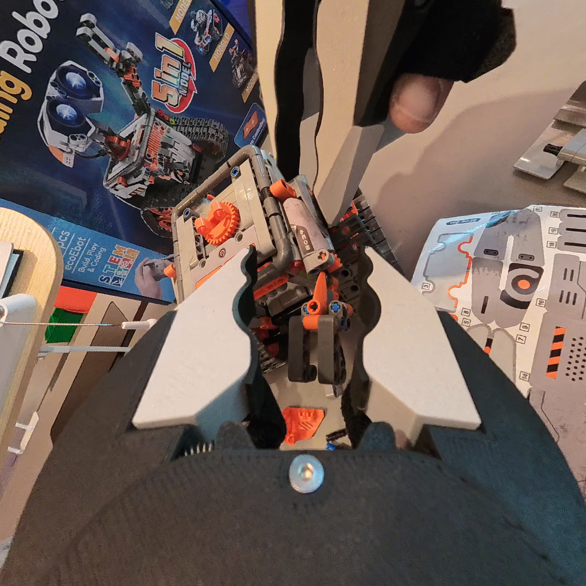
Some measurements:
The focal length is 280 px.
Tell me the distance from the viewpoint to the spot at [25, 14]. Use cm. Digits only.
20.6
Find the distance between the sticker sheet @ [553, 306] and the camera. Use cm. Digits only.
14.9
distance from camera to the spot at [292, 64], in cm? Digits only.
12.5
In this picture, how far from the camera is the orange gear @ [218, 222], in cm? Digits only.
18.3
